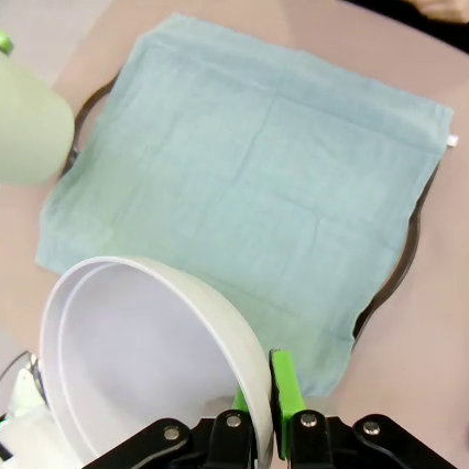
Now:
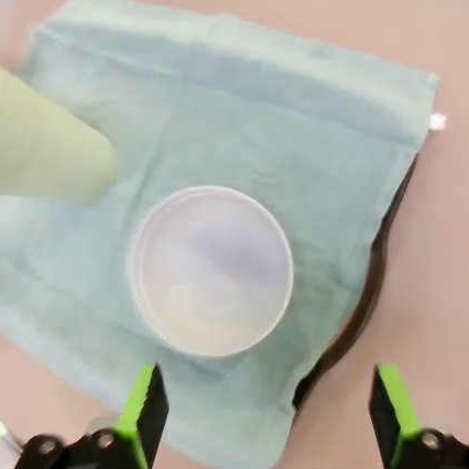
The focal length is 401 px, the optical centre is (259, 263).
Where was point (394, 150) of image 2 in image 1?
[424, 156]
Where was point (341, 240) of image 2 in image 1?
[387, 215]
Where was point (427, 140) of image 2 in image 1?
[446, 151]
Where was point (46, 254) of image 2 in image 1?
[144, 217]
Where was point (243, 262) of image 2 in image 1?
[317, 227]
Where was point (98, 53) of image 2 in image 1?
[201, 64]
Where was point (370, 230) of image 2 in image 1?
[408, 208]
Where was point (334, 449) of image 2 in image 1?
[376, 378]
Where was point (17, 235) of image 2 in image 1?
[115, 199]
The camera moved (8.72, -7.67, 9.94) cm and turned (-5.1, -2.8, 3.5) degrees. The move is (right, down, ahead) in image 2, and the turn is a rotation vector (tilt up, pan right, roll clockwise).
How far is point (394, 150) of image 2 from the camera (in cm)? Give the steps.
In image 1: (424, 156)
Lens distortion: too large to triangulate
Depth ~ 26.6 cm
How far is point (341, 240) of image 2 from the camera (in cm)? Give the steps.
In image 1: (387, 215)
Lens distortion: too large to triangulate
Depth ~ 28.8 cm
